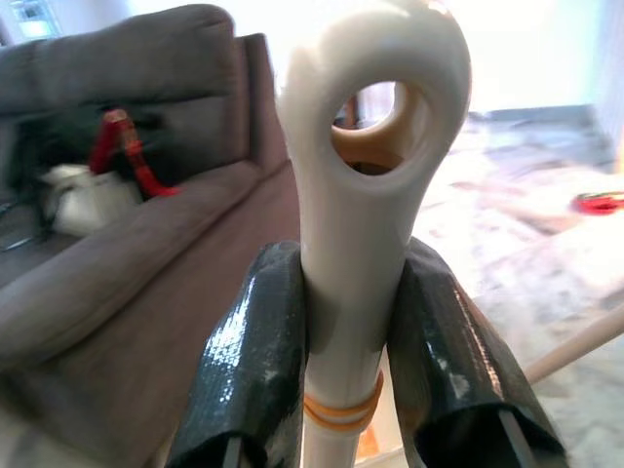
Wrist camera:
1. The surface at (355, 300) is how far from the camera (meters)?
0.077m.
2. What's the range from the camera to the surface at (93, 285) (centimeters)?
74.4cm.
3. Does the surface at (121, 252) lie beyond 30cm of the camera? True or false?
True.
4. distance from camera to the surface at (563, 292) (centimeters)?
122.6cm.
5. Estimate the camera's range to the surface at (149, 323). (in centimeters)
79.6cm.
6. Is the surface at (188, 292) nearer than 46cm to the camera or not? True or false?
False.
